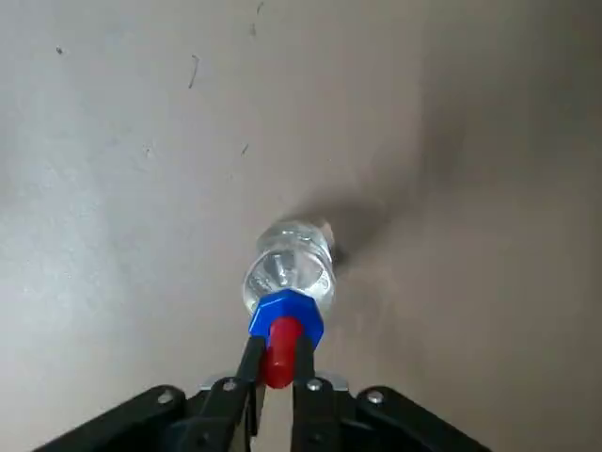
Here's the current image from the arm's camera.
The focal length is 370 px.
true distance point (373,244) to the faceted blue collar @ (287,309) (cm)	11.9
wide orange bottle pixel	wide orange bottle not visible
